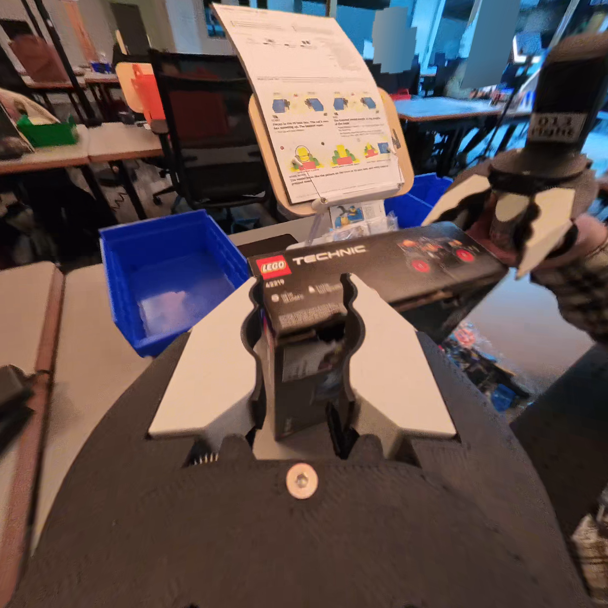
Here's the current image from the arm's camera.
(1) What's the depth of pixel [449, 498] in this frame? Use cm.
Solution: 4.7 centimeters
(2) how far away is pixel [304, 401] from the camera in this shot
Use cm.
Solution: 25.0 centimeters
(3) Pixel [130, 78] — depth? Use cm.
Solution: 144.6 centimeters
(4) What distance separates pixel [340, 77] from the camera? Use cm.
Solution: 52.4 centimeters
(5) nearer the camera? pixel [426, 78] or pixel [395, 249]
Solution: pixel [395, 249]
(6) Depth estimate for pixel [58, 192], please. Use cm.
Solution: 157.3 centimeters
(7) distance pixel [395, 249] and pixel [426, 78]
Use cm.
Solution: 529.5 centimeters
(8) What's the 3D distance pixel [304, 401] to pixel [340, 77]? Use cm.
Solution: 62.8 centimeters
